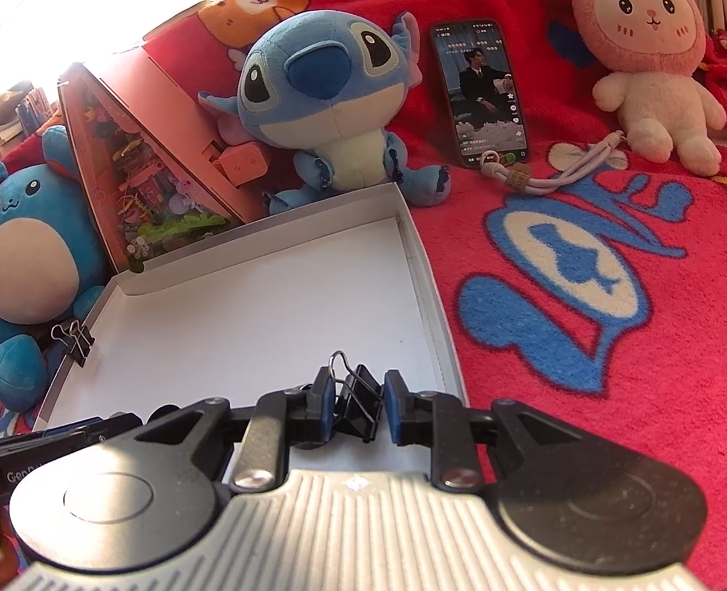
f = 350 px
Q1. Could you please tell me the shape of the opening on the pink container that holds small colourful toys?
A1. Roughly triangular

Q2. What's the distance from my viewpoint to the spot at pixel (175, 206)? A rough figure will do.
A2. 29 cm

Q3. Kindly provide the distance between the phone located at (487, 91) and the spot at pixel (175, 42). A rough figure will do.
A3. 34 cm

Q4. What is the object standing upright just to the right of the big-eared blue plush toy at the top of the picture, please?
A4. It is a smartphone with its screen turned on.

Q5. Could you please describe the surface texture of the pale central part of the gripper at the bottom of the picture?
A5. Ridged with parallel grooves

